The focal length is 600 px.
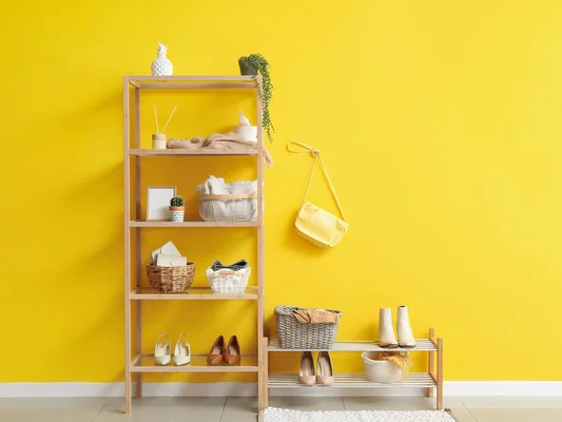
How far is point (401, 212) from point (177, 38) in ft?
5.32

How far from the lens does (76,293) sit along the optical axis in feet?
11.4

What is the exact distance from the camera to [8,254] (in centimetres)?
347

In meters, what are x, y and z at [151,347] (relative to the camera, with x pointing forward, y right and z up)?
(3.49, -0.75, -0.79)

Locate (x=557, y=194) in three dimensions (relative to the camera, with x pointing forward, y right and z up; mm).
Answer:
(3426, 1593, 94)

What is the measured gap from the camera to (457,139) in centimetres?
342

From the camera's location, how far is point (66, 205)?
3459 mm

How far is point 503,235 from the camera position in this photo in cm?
343

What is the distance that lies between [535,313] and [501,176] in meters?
0.82

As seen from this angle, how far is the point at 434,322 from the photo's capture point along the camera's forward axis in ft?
11.3

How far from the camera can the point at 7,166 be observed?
11.4ft

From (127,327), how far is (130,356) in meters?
0.15

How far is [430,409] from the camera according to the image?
3193 millimetres

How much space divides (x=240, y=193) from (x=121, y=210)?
0.78 metres

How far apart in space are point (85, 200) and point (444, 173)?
206cm

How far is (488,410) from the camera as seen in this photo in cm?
319

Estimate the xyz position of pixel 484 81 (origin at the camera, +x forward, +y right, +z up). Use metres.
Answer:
(3.41, 1.17, 0.74)

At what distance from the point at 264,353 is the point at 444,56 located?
1944 millimetres
